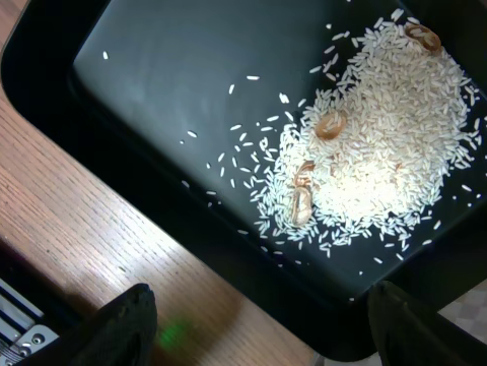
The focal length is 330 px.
Shift needed to aim at the black tray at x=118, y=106, excluding any forward motion, in centimeters? Answer: 8.8 centimeters to the left, then 2.5 centimeters up
How far in front of the tool tip does the black tray sit along the approach axis, ignoring sideways offset, in centimeters? Answer: 13.6 centimeters
